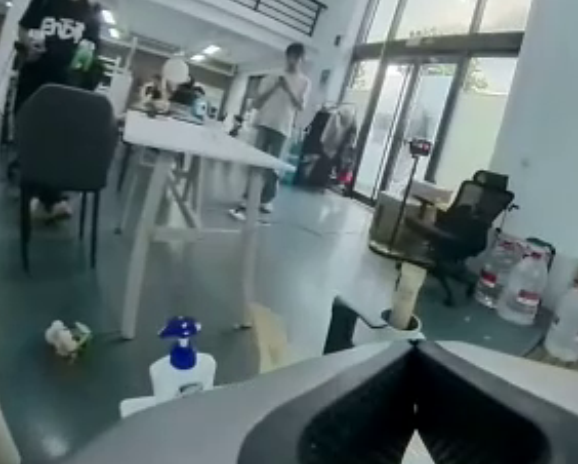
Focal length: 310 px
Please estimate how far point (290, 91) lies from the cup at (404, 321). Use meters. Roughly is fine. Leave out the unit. 2.67
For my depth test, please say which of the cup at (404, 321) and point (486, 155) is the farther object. point (486, 155)
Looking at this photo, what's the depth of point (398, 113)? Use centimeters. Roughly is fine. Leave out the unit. 403
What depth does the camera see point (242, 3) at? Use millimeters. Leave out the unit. 4938
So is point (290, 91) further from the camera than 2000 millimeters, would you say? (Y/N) Y
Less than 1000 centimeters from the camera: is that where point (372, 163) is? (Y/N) Y
